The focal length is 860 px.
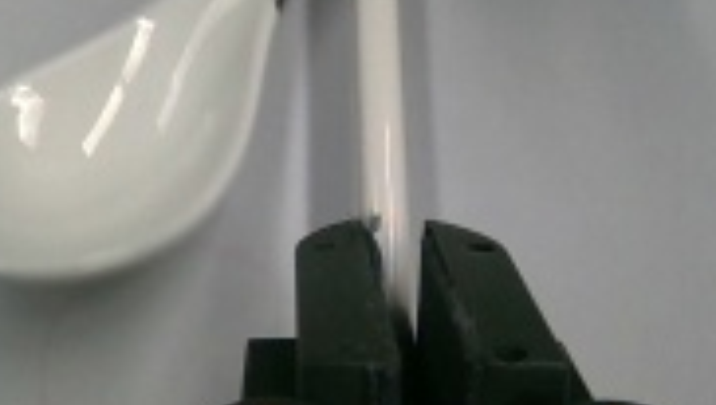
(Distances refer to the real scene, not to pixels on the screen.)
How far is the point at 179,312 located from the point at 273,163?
31 millimetres

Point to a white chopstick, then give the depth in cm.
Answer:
(383, 64), 12.3 cm

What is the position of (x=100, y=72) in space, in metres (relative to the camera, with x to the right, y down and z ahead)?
(-0.044, -0.022, 0.143)

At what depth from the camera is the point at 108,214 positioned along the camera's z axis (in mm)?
131

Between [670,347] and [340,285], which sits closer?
[340,285]

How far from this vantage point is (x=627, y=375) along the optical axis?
5.01 inches

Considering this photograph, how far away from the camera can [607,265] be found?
13.7 centimetres

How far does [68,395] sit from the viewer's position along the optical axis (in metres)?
0.121

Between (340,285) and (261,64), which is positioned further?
(261,64)

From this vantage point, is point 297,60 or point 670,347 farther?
point 297,60

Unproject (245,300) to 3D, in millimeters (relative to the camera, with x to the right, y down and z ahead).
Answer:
(-17, 15, 131)

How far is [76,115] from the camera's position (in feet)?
0.452

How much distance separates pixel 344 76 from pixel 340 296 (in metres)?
0.077

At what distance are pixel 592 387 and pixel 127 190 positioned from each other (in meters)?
0.078

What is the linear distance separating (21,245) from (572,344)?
81mm

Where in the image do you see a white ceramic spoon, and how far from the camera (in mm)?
[116,139], 140 mm

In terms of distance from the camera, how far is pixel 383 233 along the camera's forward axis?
108 mm

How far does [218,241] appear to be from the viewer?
0.446 ft

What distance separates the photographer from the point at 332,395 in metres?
0.075
